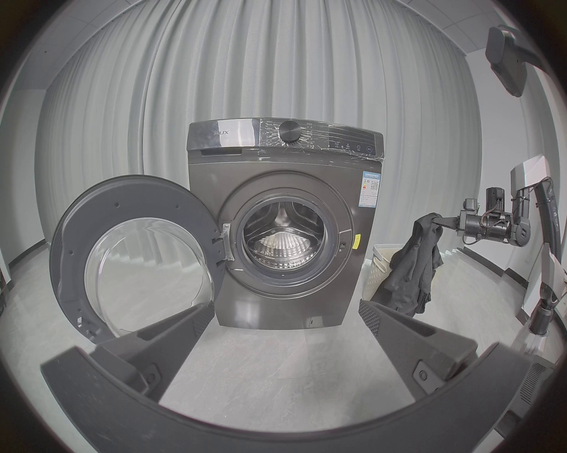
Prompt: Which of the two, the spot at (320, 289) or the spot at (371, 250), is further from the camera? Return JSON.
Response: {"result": "spot at (371, 250)"}

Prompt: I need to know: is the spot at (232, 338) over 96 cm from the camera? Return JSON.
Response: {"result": false}

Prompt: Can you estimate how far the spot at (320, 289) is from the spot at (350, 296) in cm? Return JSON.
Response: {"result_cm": 15.3}

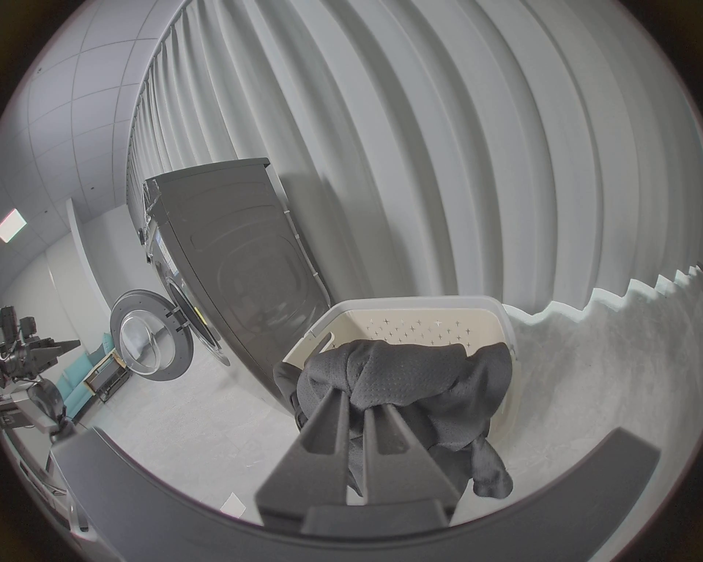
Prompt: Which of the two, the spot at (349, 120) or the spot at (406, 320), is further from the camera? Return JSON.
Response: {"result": "spot at (349, 120)"}

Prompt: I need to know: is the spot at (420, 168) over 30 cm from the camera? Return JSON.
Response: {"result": true}

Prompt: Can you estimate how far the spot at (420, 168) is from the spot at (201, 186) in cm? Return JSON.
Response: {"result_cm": 63.5}

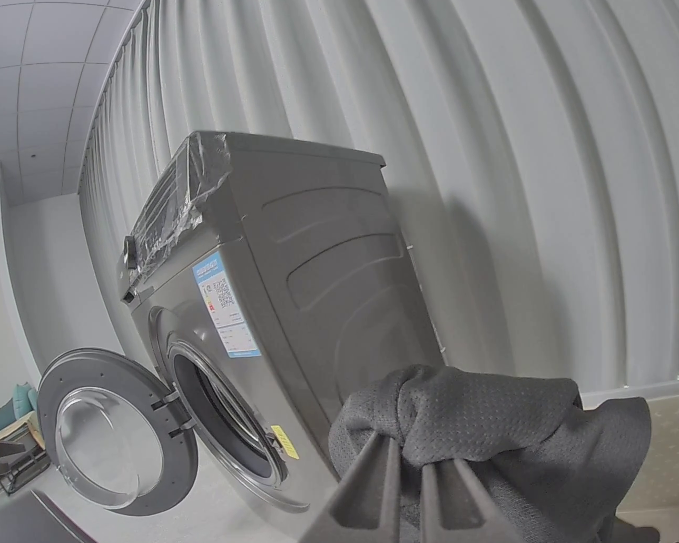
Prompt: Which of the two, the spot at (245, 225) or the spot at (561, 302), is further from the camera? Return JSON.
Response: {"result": "spot at (561, 302)"}

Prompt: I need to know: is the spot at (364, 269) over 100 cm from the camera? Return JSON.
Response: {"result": false}

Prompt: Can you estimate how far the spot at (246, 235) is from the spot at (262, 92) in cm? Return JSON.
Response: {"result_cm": 88.4}

